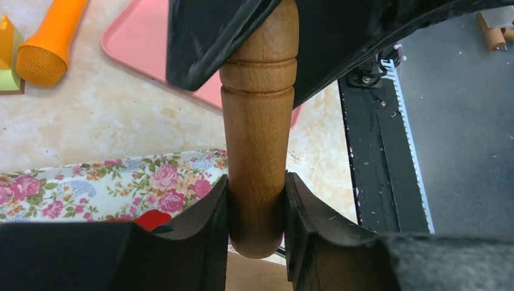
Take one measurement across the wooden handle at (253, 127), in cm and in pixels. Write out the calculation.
True size: about 2.5 cm
Endpoints: (225, 125), (289, 130)
Size in the image = sqrt((289 - 225)^2 + (130 - 125)^2) = 64 px
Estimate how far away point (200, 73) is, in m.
0.081
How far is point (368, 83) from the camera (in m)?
0.472
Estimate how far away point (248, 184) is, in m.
0.108
